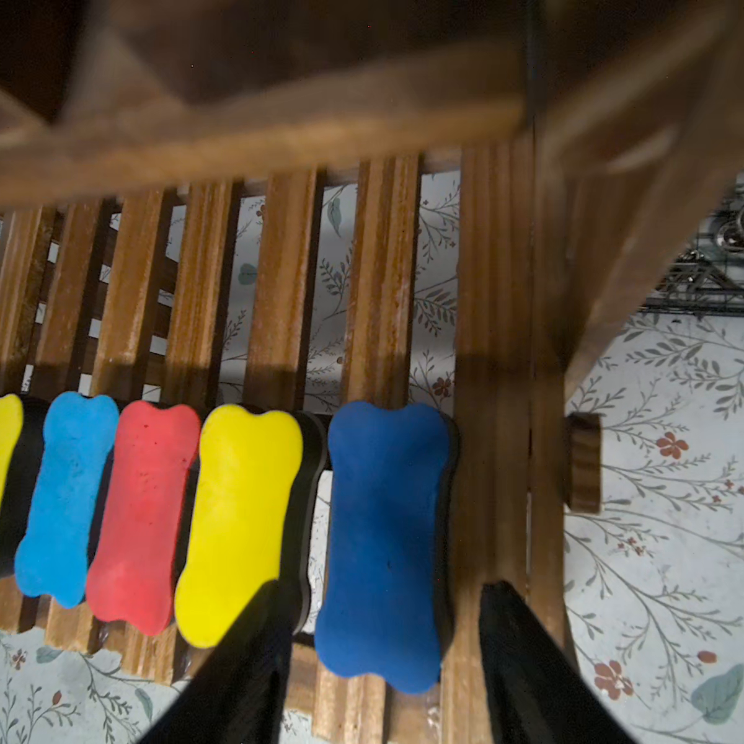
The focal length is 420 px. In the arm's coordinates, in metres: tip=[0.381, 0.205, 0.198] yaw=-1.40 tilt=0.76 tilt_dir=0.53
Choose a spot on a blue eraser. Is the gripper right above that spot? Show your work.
Blue eraser: pixel (83, 420)
Spot straight below the gripper: (415, 581)
Error right in the picture ≈ -0.136 m
Error up in the picture ≈ 0.045 m
Picture right, in the arm's axes = (cos(yaw), sin(yaw)) = (cos(-1.40), sin(-1.40)) = (0.170, -0.985)
Picture up, in the arm's axes = (-sin(yaw), cos(yaw)) = (0.985, 0.170)
Move = error right × picture right + error up × picture up = -0.136 × (0.170, -0.985) + 0.045 × (0.985, 0.170) = (0.021, 0.142) m
New position = tip + move = (0.381, 0.205) + (0.021, 0.142) = (0.402, 0.347) m
Length of the move = √(0.021² + 0.142²) = 0.144 m
Lined up (within 0.02 m)? 0.144 ≥ 0.02, so no
